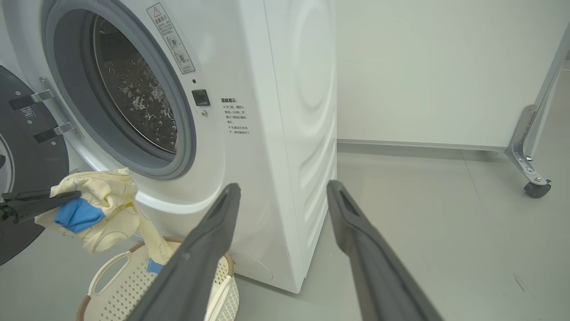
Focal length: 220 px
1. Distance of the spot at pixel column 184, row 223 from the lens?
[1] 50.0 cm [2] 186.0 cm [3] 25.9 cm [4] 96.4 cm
[1] 50.0 cm
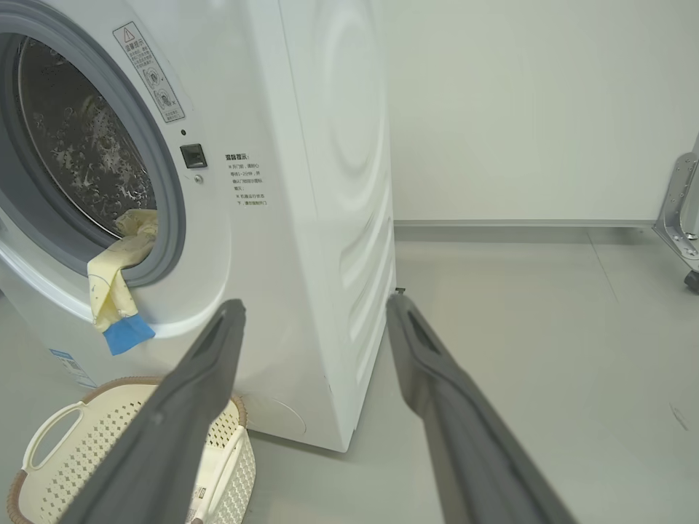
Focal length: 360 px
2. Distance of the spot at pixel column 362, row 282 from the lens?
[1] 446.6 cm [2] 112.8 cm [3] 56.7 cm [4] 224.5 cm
[3] 56.7 cm
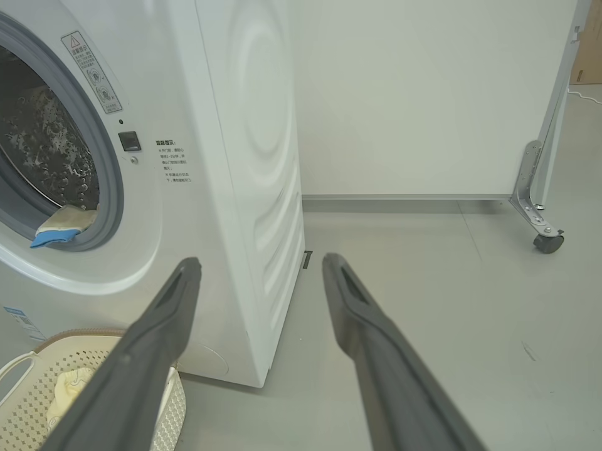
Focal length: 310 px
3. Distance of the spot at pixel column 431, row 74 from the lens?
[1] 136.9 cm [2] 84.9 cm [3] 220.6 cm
[2] 84.9 cm
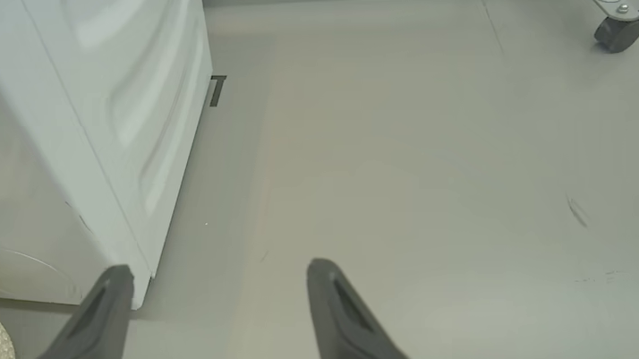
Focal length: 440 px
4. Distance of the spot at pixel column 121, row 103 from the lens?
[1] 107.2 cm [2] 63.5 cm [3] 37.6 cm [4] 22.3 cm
[3] 37.6 cm
